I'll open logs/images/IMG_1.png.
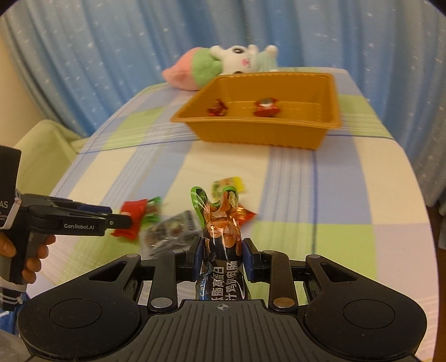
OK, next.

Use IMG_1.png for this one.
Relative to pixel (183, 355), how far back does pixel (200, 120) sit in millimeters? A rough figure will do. 276
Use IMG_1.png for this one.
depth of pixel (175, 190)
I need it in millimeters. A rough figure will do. 327
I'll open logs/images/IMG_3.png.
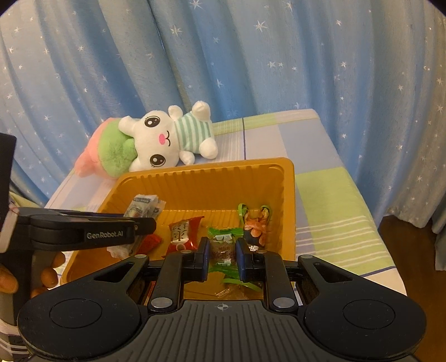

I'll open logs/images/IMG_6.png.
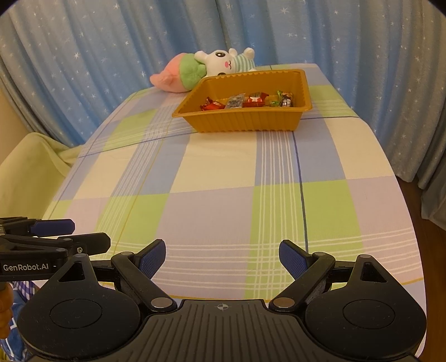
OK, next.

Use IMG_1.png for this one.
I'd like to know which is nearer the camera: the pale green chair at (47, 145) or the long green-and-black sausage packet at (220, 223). long green-and-black sausage packet
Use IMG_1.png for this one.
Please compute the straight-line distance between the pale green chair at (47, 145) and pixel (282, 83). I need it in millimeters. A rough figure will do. 1391
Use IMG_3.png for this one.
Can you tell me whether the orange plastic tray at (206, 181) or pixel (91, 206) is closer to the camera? orange plastic tray at (206, 181)
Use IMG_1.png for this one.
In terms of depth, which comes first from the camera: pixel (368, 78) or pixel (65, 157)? pixel (368, 78)
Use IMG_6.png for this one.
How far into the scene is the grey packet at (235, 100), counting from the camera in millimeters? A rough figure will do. 464
